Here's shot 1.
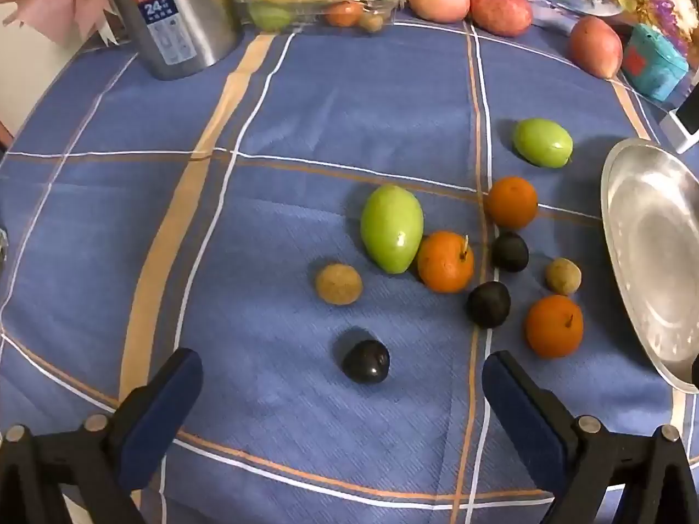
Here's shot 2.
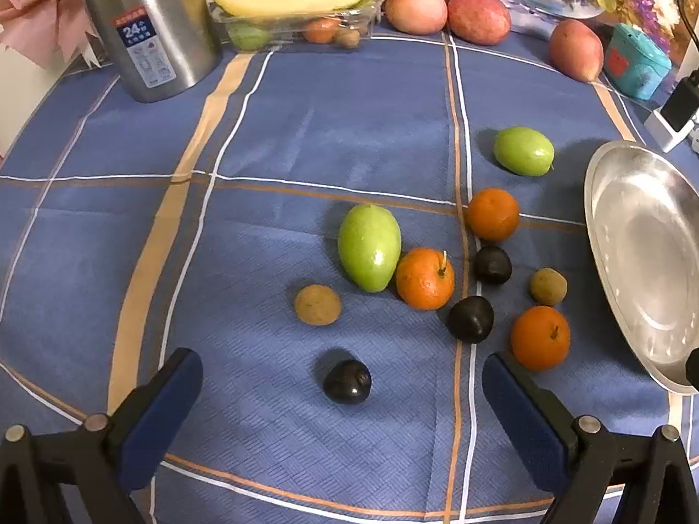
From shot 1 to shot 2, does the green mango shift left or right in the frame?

left

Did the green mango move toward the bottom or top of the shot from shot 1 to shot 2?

bottom

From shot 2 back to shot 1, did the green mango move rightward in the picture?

yes

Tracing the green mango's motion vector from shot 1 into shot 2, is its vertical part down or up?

down

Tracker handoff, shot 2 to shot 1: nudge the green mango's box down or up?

up

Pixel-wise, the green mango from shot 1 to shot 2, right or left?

left

